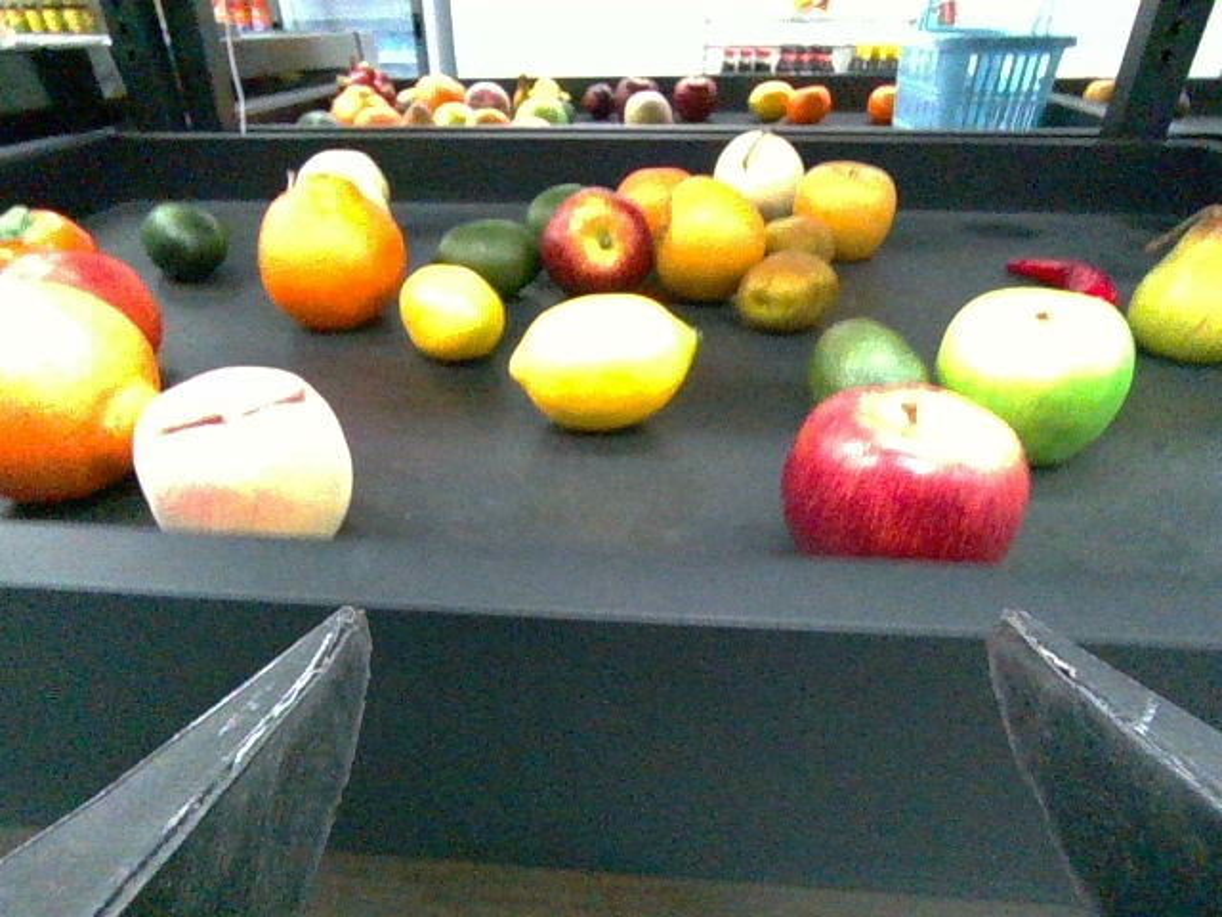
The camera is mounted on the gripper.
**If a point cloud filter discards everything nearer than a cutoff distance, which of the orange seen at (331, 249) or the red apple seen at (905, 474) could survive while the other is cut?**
The orange

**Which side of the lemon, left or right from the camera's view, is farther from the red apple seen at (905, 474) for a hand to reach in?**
Left

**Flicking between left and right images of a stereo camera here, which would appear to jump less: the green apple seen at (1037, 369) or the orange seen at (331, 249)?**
The orange

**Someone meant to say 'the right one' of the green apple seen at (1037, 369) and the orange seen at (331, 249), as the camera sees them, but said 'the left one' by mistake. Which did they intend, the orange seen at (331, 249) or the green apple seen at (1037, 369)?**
The green apple

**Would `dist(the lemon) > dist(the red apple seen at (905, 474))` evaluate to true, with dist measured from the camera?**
Yes

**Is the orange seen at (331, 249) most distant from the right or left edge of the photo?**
Right

